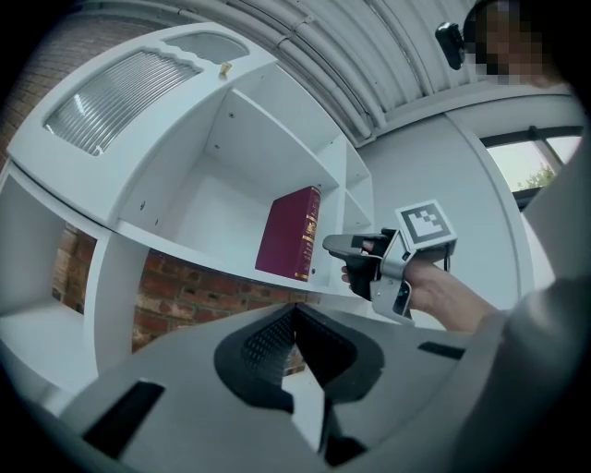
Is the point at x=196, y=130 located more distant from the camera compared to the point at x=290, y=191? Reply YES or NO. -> NO.
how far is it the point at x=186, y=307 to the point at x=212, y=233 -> About 0.249 m.
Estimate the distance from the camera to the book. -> About 0.320 m.
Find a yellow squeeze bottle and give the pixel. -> This photo doesn't show any yellow squeeze bottle.
